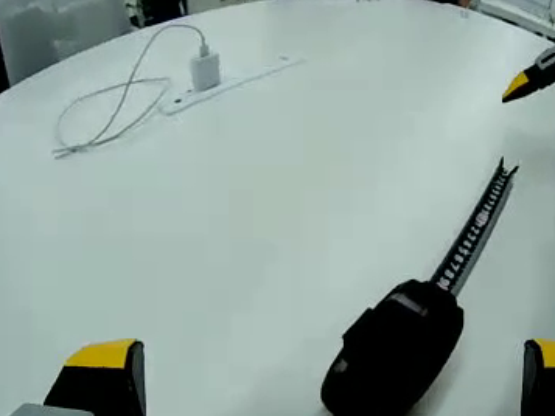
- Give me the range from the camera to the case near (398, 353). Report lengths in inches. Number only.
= 4.9
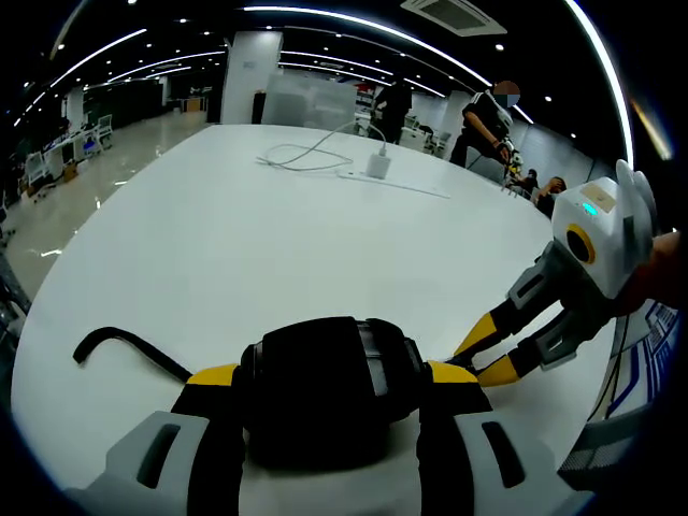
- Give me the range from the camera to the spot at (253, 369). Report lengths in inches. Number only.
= 3.1
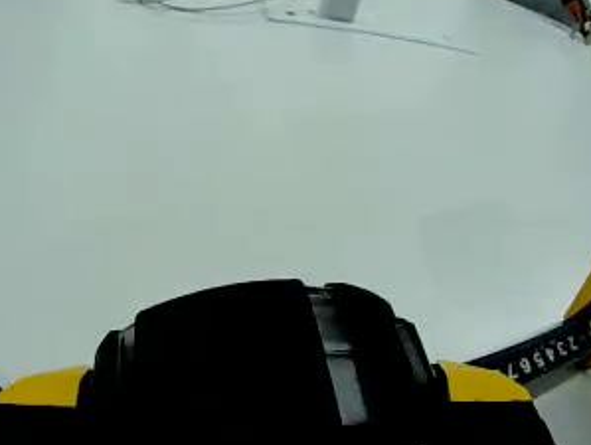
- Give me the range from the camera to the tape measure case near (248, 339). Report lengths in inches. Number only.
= 2.9
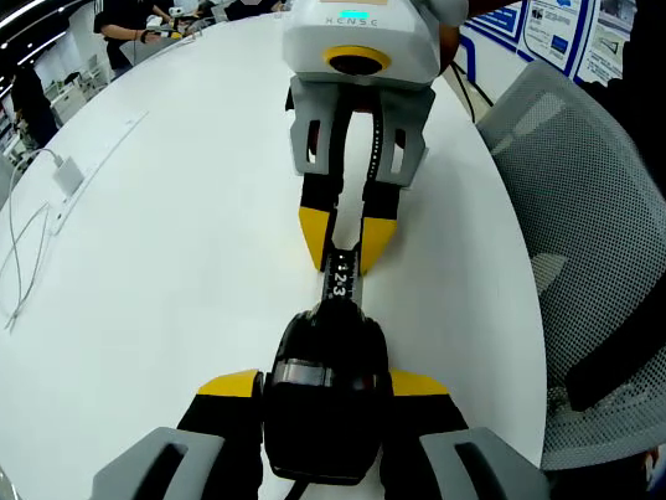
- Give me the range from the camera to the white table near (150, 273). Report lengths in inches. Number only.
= 7.5
